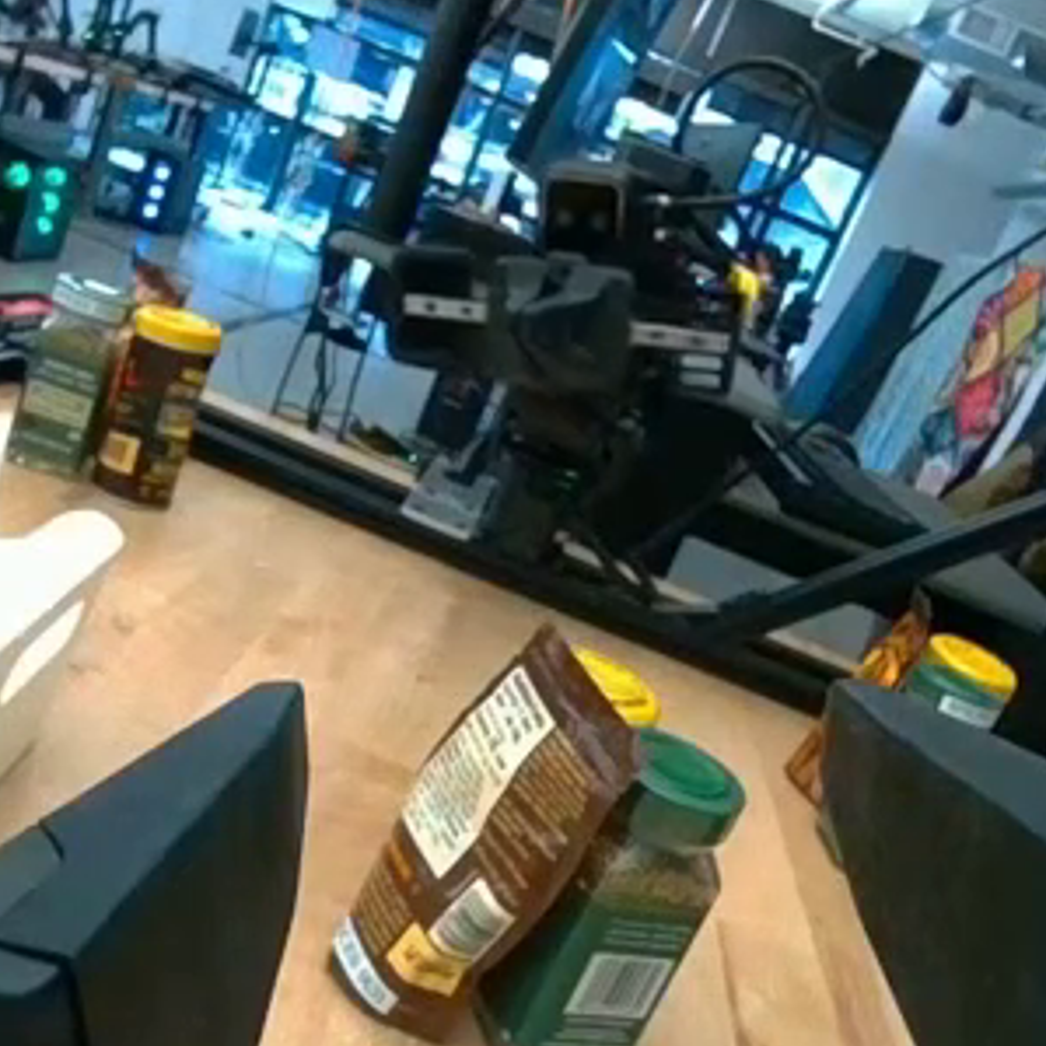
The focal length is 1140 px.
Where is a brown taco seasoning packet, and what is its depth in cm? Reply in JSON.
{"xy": [526, 778], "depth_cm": 33.1}
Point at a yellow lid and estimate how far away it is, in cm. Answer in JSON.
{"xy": [627, 690], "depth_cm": 35.7}
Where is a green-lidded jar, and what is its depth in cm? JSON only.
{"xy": [571, 991], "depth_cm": 33.4}
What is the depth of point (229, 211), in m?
4.326
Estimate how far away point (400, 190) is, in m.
1.009
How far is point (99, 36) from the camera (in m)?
4.233
